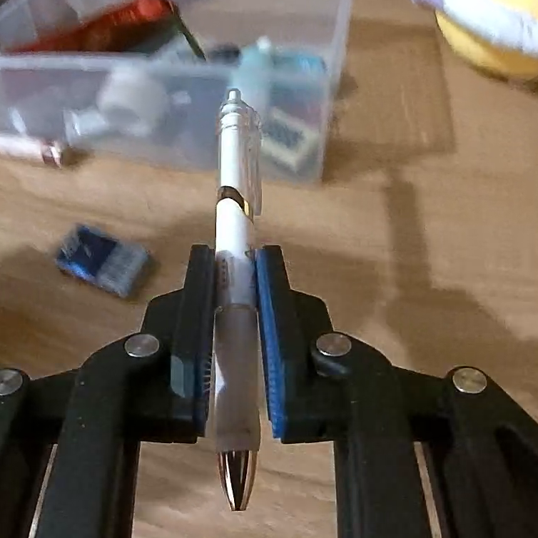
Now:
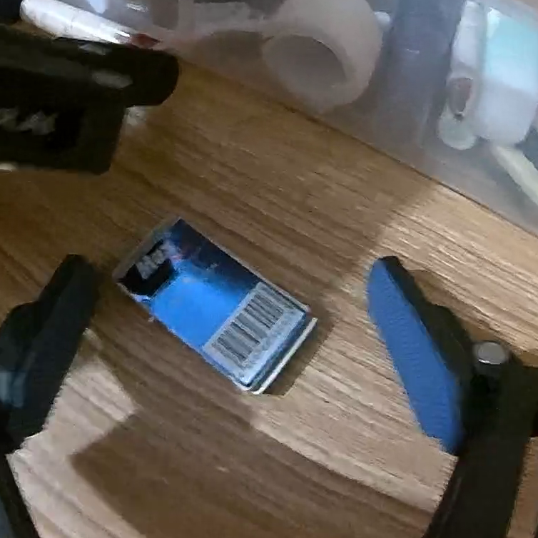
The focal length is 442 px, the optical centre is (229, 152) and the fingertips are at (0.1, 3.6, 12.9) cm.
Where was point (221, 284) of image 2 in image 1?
[104, 251]
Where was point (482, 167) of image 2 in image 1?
[256, 155]
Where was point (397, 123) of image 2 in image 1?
[188, 146]
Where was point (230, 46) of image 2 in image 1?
[97, 134]
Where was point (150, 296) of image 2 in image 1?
[71, 265]
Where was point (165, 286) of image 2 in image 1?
[78, 258]
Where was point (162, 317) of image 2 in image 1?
[78, 272]
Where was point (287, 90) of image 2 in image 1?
[133, 149]
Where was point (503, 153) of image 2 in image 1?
[261, 142]
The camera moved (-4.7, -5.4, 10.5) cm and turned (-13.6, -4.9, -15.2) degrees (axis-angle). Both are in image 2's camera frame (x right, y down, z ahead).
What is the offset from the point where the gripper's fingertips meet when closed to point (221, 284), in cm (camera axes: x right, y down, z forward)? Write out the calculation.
Match in image 1: (104, 251)
Lens distortion: small
With the camera's turn undone = (104, 251) rotated by (13.6, 4.9, 15.2) degrees = (138, 115)
Shift in y = 115 - 284 = -169 px
Pixels from centre = 115 - 152 = -37 px
Depth = (focal length * move down - pixels from centre * move ahead) / shift = (442 * (-5.4) - (-37) * 10.5) / (-169) = (-2386.8 - (-388.5)) / (-169) = -1998.3 / (-169) = 11.8 cm
Right of the camera = (x - centre x) * depth / focal length = (221 - 229) * 11.8 / 442 = -0.2 cm
Down from the camera = (y - centre y) * depth / focal length = (284 - 152) * 11.8 / 442 = 3.5 cm
From the fingertips = (right, down, depth) - fingertips = (-0.2, 3.5, 11.8) - (0.1, 3.6, 12.9) = (-0.3, -0.1, -1.1) cm
Between the fingers? yes
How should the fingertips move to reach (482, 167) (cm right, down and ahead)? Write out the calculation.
Match in image 1: (256, 155)
Lens distortion: too large to triangulate
Depth ~ 12.2 cm
Right of the camera ~ 7.9 cm
Down from the camera ~ 0.5 cm
From the fingertips = (right, down, depth) - fingertips = (7.9, 0.5, 12.2) - (0.1, 3.6, 12.9) = (7.8, -3.1, -0.7) cm
Between the fingers? no
